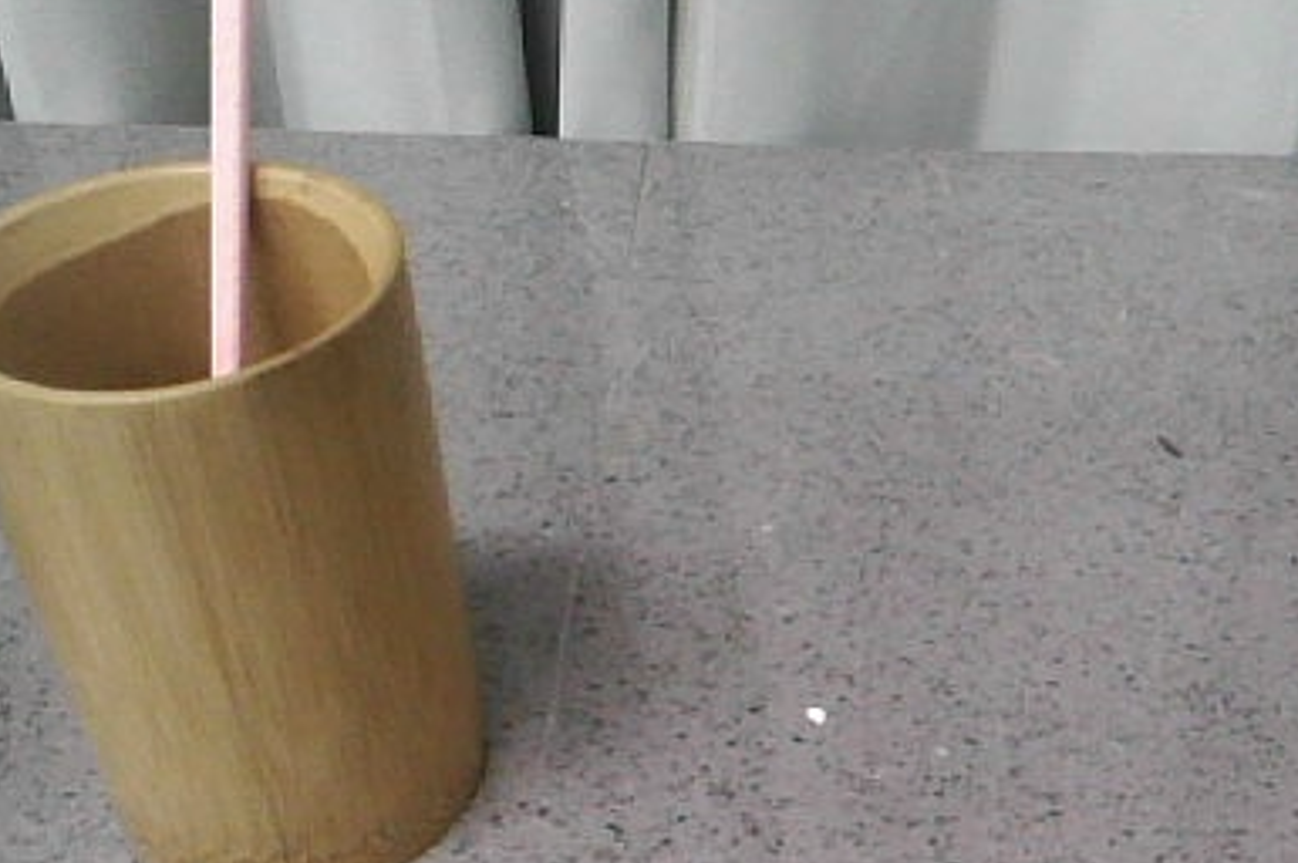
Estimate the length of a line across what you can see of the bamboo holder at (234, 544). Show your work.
Physical span ≈ 7.5 cm
Edge pixels: (34, 603), (435, 452)
Apparent span = sqrt((435 - 34)^2 + (603 - 452)^2) = 428 px
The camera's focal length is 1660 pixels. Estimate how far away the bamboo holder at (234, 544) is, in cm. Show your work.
Distance = focal length * physical span / apparent span = 1660 * 7.5 / 428 = 29.1 cm
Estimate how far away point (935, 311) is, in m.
0.538
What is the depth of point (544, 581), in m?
0.431
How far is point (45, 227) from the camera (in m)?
0.308
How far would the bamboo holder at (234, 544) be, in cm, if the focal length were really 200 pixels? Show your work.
Distance = focal length * physical span / apparent span = 200 * 7.5 / 428 = 3.5 cm
